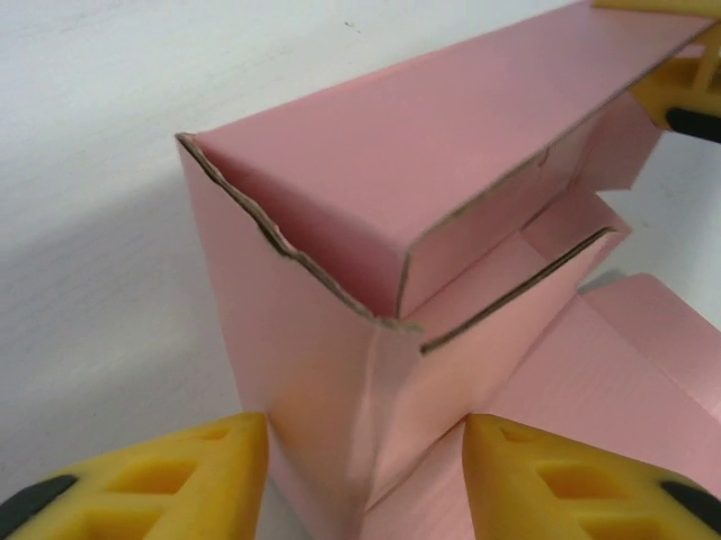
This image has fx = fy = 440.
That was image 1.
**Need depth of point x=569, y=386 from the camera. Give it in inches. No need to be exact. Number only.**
6

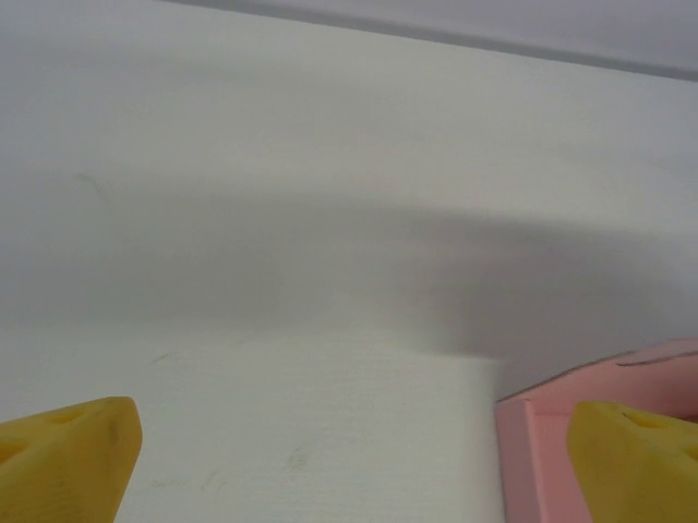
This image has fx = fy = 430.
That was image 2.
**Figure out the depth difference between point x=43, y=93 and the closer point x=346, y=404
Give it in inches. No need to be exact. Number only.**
2

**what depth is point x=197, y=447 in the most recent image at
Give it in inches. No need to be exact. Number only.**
10

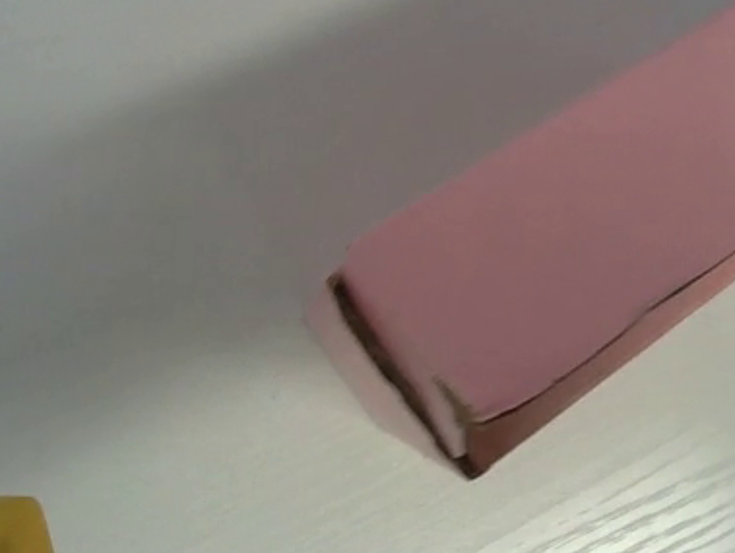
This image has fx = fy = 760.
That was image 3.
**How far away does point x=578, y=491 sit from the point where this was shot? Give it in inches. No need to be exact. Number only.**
9

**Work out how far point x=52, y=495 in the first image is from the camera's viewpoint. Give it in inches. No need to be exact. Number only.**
2

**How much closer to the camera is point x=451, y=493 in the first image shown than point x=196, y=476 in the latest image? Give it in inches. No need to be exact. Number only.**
3

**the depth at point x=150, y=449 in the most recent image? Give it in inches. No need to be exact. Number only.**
8

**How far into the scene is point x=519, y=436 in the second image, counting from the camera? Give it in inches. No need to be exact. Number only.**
10

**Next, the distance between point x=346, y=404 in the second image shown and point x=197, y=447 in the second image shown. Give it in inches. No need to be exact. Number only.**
4

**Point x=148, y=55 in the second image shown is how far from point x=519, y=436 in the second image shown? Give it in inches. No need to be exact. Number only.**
16

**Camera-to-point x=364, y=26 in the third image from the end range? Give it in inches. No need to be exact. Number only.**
10

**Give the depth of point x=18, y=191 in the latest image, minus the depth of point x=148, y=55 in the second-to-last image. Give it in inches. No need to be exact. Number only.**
-6

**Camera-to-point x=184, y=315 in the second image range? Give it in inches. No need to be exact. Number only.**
11

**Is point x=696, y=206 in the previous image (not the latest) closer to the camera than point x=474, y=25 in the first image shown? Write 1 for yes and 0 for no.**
0

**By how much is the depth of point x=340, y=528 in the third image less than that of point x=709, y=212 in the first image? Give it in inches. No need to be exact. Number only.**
2

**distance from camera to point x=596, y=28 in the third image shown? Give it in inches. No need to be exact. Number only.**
9

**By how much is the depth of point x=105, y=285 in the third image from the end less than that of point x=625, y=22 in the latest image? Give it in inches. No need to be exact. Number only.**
4

